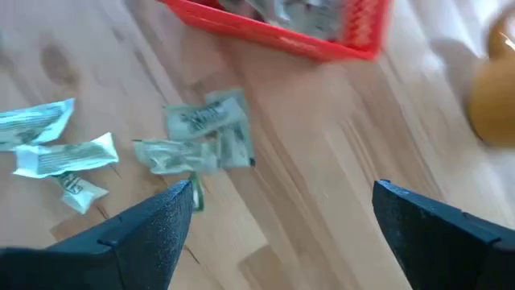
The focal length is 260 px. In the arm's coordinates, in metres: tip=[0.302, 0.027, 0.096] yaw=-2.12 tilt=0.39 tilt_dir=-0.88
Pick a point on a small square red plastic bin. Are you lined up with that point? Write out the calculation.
Small square red plastic bin: at (365, 12)
Where the gripper would land: (258, 169)
Offset right in the picture ≈ 0.076 m
Offset up in the picture ≈ 0.118 m
Picture right, in the arm's axes = (cos(yaw), sin(yaw)) = (cos(-2.12), sin(-2.12)) = (-0.522, -0.853)
Picture up, in the arm's axes = (-sin(yaw), cos(yaw)) = (0.853, -0.522)
Move = offset right · picture right + offset up · picture up = 0.076 · (-0.522, -0.853) + 0.118 · (0.853, -0.522) = (0.061, -0.126) m
New position = tip + move = (0.302, 0.027) + (0.061, -0.126) = (0.363, -0.099) m
Length of the move = √(0.061² + (-0.126)²) = 0.140 m
Lined up (within 0.02 m)? 0.140 ≥ 0.02, so no
